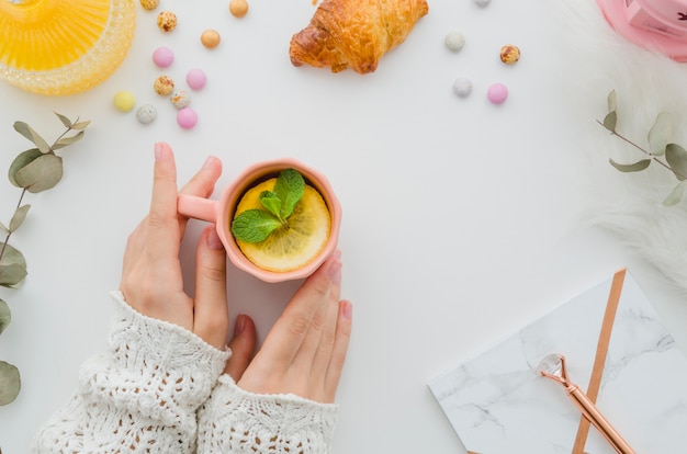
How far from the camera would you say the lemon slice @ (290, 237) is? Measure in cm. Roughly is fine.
75

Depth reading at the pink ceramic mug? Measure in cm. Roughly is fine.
74

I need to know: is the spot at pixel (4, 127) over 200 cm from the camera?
No

